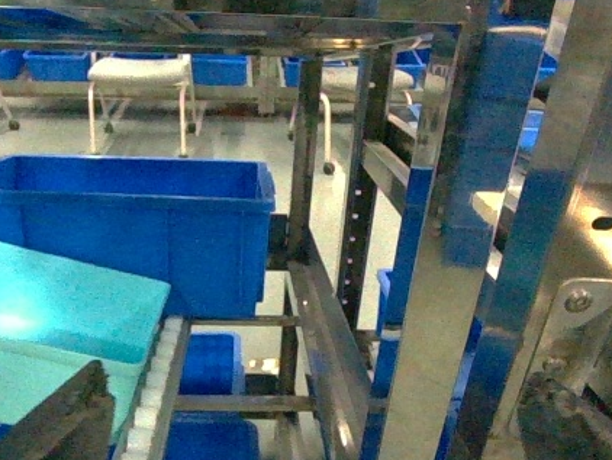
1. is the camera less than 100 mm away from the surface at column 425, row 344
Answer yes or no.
no
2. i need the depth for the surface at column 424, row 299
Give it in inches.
12.3 in
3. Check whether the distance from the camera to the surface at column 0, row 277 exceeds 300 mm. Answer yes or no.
yes
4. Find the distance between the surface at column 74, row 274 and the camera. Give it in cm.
74.5 cm
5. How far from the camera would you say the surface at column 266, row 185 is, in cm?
88.5 cm
